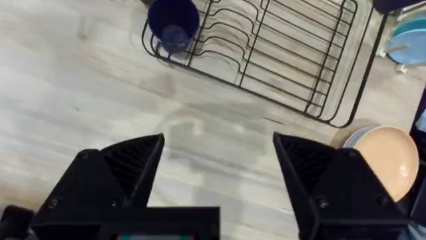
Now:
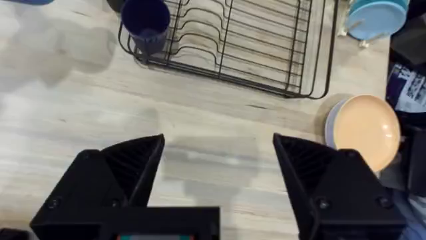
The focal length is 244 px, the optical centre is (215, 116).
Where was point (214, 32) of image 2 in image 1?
[243, 37]
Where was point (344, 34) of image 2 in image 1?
[383, 55]
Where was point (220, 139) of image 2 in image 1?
[230, 149]
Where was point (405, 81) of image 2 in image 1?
out of view
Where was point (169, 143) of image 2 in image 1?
[177, 146]
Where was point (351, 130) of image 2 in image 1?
[368, 160]
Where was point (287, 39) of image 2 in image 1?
[319, 53]
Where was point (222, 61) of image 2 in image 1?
[246, 69]
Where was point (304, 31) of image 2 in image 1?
[340, 47]
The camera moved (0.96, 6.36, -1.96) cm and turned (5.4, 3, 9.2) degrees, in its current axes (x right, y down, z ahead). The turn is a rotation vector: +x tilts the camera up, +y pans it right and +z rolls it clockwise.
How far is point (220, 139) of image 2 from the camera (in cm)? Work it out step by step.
Match in image 1: (230, 149)
Lens distortion: small
With the camera's turn undone = (230, 149) rotated by (-5.4, -3, -9.2) degrees = (224, 171)
Parallax in y = 171 - 139 = 32 px
Pixels from centre = 171 - 116 = 55 px
Depth = (focal length * move down - pixels from centre * move ahead) / parallax = (244 * 6.36 - 55 * (-1.96)) / 32 = (1551.84 - (-107.8)) / 32 = 1659.64 / 32 = 51.9 cm
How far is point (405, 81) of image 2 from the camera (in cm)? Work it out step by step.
Match in image 1: out of view, so can't triangulate
Depth by eye: about 166.4 cm
